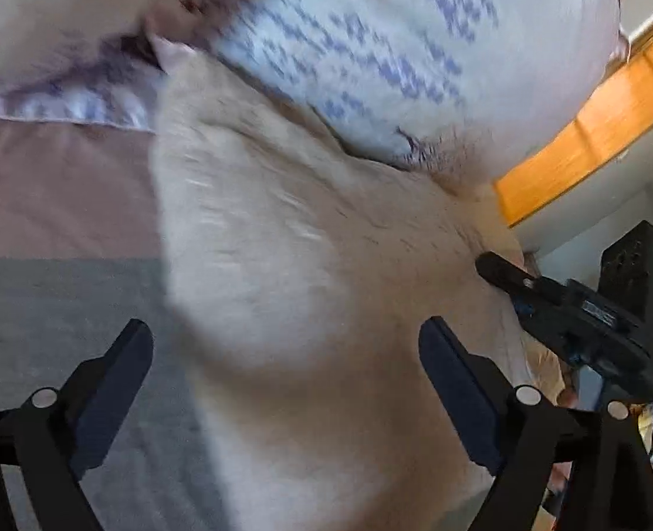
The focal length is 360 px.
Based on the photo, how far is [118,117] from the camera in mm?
165

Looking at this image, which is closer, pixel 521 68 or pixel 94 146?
pixel 94 146

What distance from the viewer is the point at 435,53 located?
0.210m

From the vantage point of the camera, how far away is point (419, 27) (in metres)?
0.190

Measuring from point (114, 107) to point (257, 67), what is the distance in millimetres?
91

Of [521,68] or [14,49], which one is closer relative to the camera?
[14,49]

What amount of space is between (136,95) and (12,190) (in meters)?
0.092

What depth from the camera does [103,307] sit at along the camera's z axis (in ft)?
0.443

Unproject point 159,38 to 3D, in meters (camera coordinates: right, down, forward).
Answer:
(-0.093, -0.129, 0.160)

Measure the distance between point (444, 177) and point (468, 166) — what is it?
0.099 feet

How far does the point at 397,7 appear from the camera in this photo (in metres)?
0.175

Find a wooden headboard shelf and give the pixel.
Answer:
(641,80)

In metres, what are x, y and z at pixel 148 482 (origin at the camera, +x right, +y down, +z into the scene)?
(-0.070, 0.093, 0.117)

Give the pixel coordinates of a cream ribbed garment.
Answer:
[307,266]

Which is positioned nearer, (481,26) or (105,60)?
(105,60)

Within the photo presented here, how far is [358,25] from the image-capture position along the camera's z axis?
0.184 metres

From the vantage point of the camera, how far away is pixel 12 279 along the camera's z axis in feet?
0.349

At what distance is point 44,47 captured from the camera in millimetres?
98

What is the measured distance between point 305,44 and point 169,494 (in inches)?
9.80
